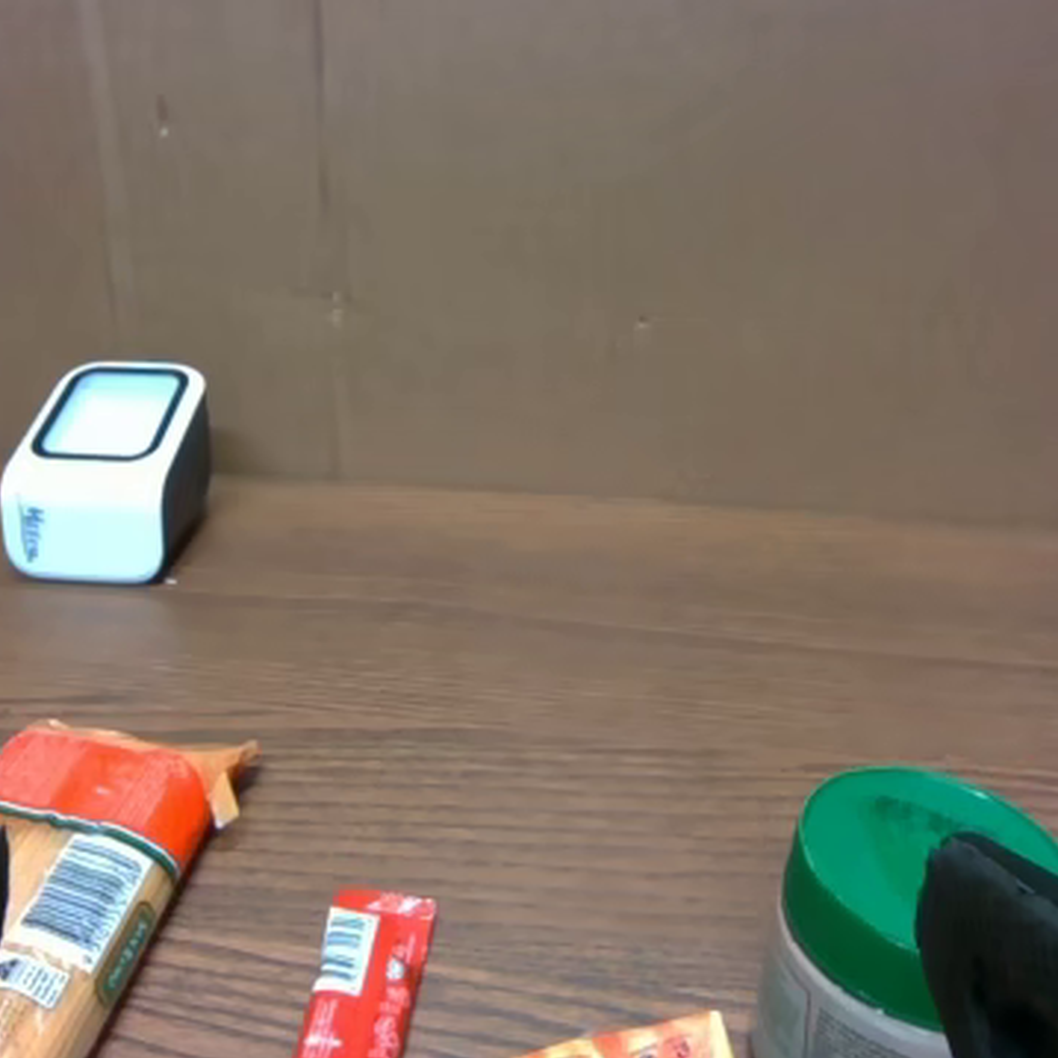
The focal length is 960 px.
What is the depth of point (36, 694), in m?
0.427
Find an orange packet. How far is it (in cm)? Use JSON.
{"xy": [104, 800], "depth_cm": 32.0}
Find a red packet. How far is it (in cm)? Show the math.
Pixel: (378, 926)
Edge pixels: (322, 969), (413, 991)
Size in pixels = √((413 − 322)² + (991 − 969)²) = 94 px
Actual size ≈ 2.8 cm
Distance from the camera = focal length × actual size ÷ size in pixels = 960 × 2.8 ÷ 94 = 28.6 cm
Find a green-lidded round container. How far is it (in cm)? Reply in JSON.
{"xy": [882, 811], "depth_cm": 24.2}
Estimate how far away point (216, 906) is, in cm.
32.1
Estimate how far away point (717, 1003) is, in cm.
28.9
